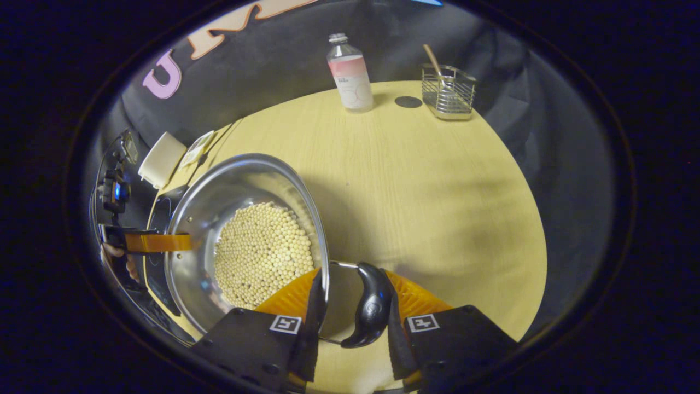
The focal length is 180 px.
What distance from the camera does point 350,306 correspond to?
15.7 centimetres

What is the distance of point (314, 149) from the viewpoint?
28.0 cm

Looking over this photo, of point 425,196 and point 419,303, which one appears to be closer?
point 419,303

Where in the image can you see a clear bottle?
[350,71]

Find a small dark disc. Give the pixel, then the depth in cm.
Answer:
(408, 102), 29.7 cm

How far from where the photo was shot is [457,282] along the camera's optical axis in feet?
0.47

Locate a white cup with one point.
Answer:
(161, 158)

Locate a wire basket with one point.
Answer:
[448, 93]

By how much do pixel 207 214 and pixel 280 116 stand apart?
0.33 meters

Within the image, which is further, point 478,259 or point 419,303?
point 478,259

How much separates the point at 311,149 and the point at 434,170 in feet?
0.65

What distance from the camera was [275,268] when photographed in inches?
7.24

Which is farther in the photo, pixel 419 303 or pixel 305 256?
pixel 305 256

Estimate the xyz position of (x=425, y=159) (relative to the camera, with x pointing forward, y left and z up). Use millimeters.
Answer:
(223, -105, 67)

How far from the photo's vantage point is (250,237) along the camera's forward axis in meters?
0.21

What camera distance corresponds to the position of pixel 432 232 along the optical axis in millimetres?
177

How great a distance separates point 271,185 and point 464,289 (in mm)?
253

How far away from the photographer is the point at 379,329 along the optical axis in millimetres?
79

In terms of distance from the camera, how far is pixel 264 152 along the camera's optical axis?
0.31 metres

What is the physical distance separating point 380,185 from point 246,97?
50.3 cm

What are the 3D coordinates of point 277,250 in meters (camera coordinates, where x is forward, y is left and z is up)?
(0.194, 0.090, -0.068)

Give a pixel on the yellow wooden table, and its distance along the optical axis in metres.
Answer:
[437, 208], 0.188 metres
